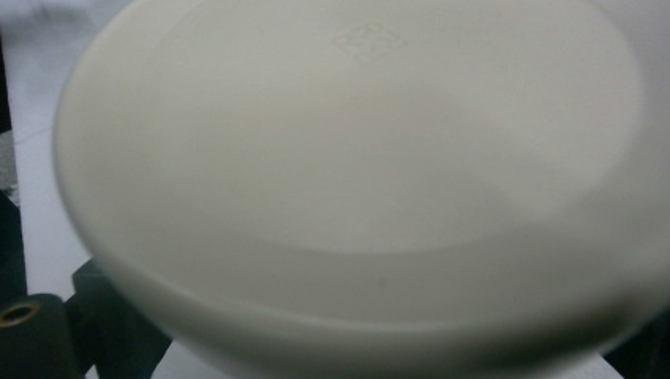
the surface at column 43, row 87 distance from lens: 24.3 centimetres
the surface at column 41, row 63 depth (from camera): 26.0 centimetres
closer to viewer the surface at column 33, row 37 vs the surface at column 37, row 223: the surface at column 37, row 223
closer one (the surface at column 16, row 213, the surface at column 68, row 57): the surface at column 16, row 213
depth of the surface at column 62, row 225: 17.3 centimetres
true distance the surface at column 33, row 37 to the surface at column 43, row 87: 8.0 centimetres
